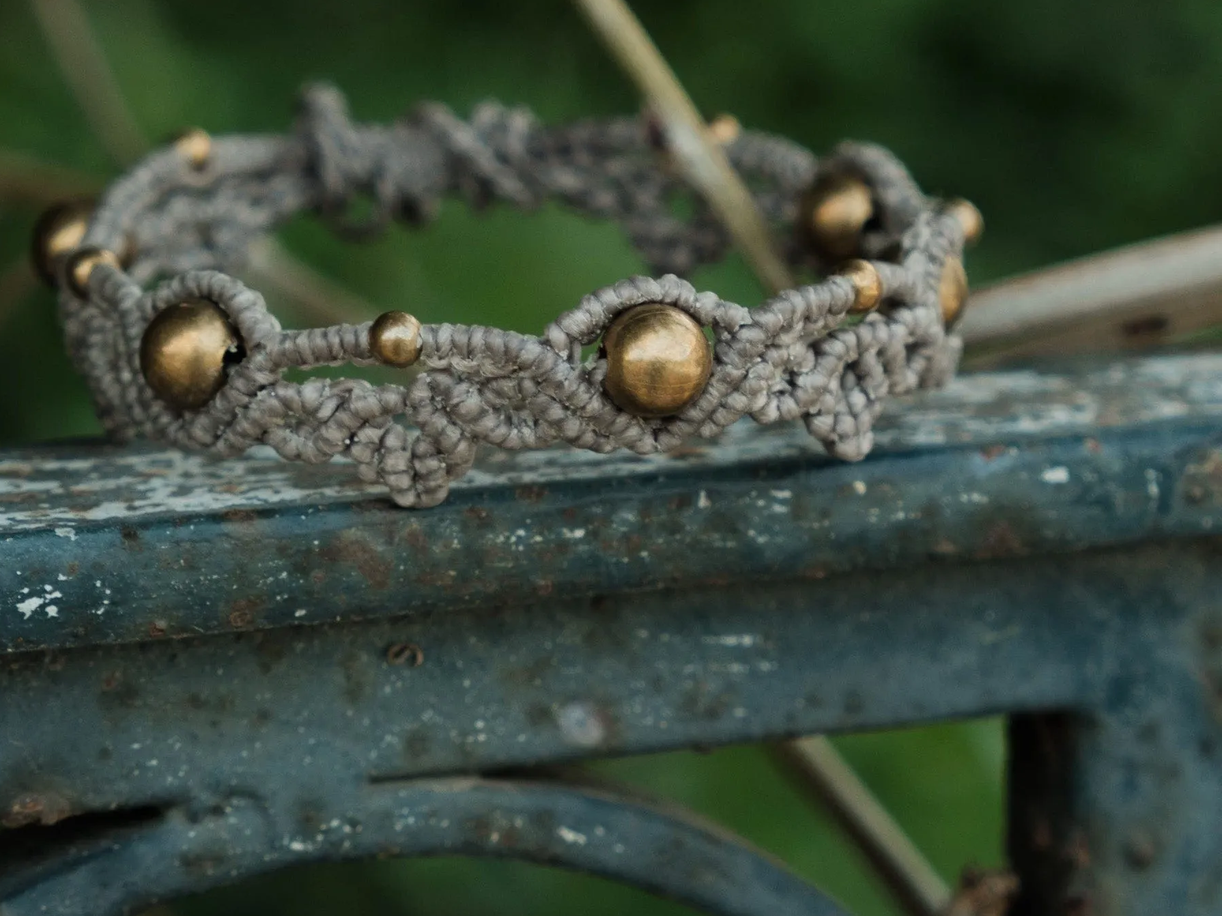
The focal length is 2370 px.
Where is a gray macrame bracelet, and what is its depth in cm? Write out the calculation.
Position in the image: (481, 373)
Endpoints: (62, 297), (964, 297)
Apparent span = 964 - 62 = 902 px
Real span: about 6.4 cm
Distance = focal length * real span / apparent span = 2370 * 6.4 / 902 = 16.8 cm
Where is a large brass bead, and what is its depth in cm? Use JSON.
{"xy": [656, 360], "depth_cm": 15.6}
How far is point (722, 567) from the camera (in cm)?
15.7
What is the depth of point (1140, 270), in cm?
19.7
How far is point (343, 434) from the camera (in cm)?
15.8
